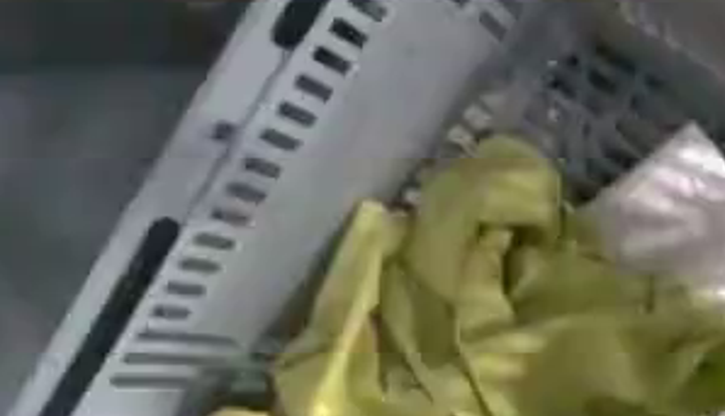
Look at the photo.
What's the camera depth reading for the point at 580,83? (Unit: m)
0.390 meters

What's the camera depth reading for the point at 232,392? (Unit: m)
0.400 meters

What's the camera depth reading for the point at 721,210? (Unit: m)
0.332 meters

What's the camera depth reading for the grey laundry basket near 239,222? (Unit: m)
0.337 meters

